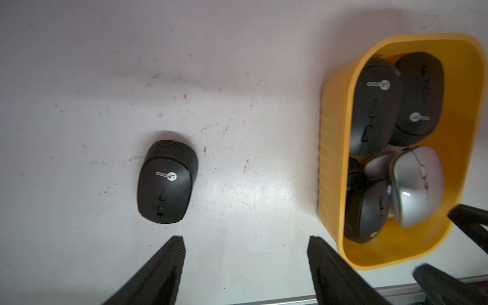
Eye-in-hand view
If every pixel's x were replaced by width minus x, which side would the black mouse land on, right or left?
right
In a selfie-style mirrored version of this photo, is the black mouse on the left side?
no
